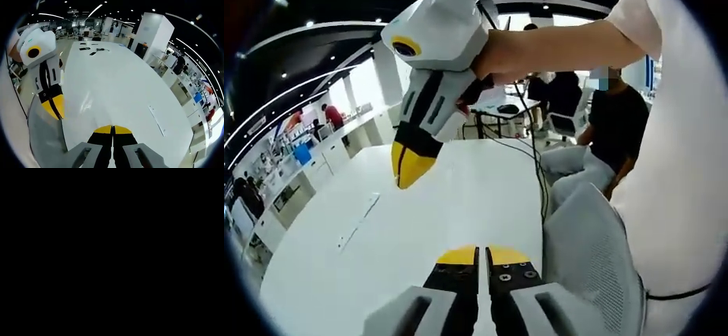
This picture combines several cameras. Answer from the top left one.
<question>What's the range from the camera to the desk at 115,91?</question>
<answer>about 527 millimeters</answer>
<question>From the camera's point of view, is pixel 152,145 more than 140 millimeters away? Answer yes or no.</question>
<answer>yes</answer>
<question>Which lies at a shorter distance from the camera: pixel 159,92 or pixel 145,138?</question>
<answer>pixel 145,138</answer>
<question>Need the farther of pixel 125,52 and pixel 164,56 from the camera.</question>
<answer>pixel 164,56</answer>
